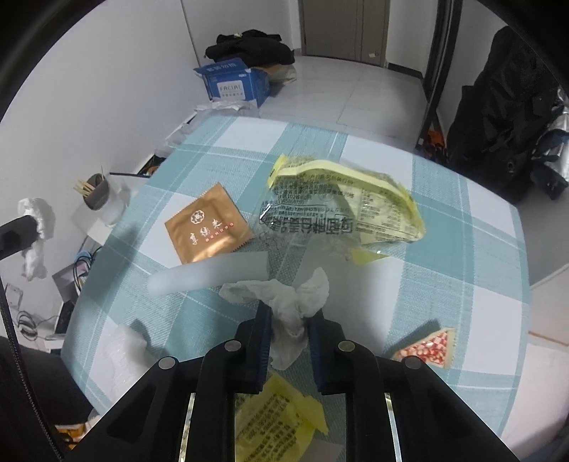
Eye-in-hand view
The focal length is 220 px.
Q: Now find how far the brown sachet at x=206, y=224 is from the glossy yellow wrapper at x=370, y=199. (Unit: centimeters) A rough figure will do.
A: Close to 13 cm.
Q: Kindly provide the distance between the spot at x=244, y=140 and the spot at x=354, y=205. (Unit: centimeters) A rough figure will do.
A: My estimate is 16 cm.
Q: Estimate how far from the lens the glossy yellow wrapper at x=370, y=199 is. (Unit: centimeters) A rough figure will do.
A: The glossy yellow wrapper at x=370, y=199 sits about 13 cm away.
